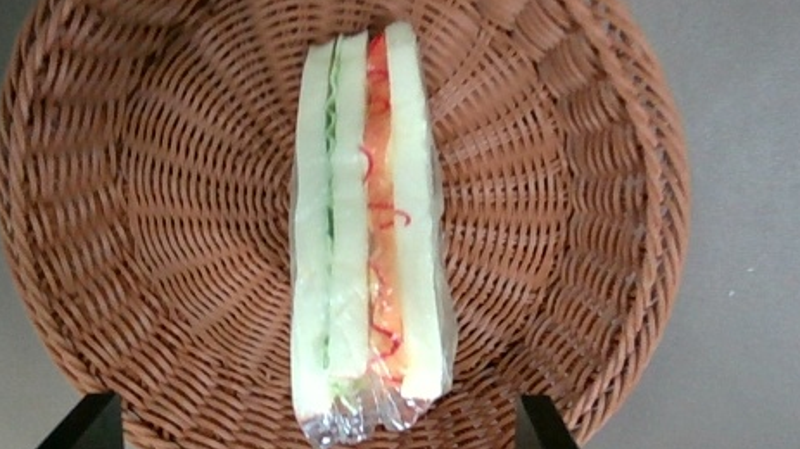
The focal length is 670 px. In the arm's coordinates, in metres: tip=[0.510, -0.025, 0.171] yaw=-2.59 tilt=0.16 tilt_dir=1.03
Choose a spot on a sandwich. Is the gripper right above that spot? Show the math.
Sandwich: pixel (372, 233)
Going straight down, the gripper lands at: (372, 282)
Offset right in the image ≈ -0.001 m
Offset up in the image ≈ 0.015 m
Image right, in the arm's axes = (cos(yaw), sin(yaw)) = (cos(-2.59), sin(-2.59)) = (-0.852, -0.524)
Image up, in the arm's axes = (-sin(yaw), cos(yaw)) = (0.524, -0.852)
Move = offset right × image right + offset up × image up = -0.001 × (-0.852, -0.524) + 0.015 × (0.524, -0.852) = (0.009, -0.012) m
Target = tip + move = (0.510, -0.025) + (0.009, -0.012) = (0.519, -0.037) m
Length of the move = √(0.009² + (-0.012)²) = 0.015 m
Lined up (within 0.02 m)? 0.015 < 0.02, so yes
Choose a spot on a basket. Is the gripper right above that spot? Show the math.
Basket: pixel (146, 201)
Going straight down, the gripper lands at: (372, 282)
Offset right in the image ≈ -0.125 m
Offset up in the image ≈ 0.007 m
Image right, in the arm's axes = (cos(yaw), sin(yaw)) = (cos(-2.59), sin(-2.59)) = (-0.852, -0.524)
Image up, in the arm's axes = (-sin(yaw), cos(yaw)) = (0.524, -0.852)
Move = offset right × image right + offset up × image up = -0.125 × (-0.852, -0.524) + 0.007 × (0.524, -0.852) = (0.110, 0.060) m
Target = tip + move = (0.510, -0.025) + (0.110, 0.060) = (0.620, 0.035) m
Length of the move = √(0.110² + 0.060²) = 0.125 m
Lined up (within 0.02 m)? 0.125 ≥ 0.02, so no
